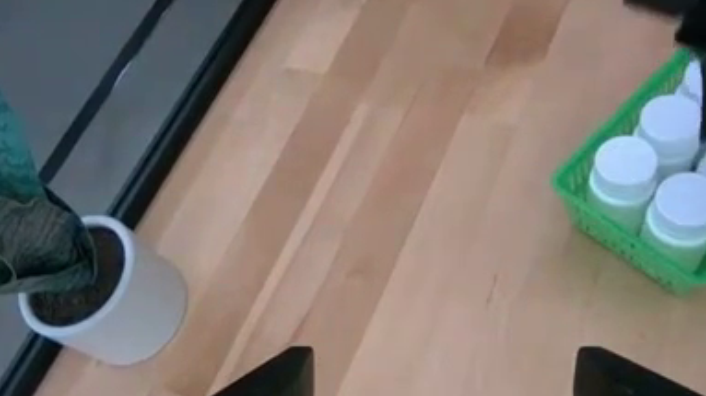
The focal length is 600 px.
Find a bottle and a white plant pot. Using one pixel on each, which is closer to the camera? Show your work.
Bottle: at (682, 221), depth ≈ 33.9 cm
White plant pot: at (120, 336), depth ≈ 42.9 cm
Comparison: 33.9 < 42.9
Closer to the camera: bottle
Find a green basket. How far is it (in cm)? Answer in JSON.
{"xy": [682, 280], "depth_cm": 36.7}
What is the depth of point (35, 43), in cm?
222.5
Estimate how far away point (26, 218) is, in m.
0.313
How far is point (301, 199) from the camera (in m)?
0.497
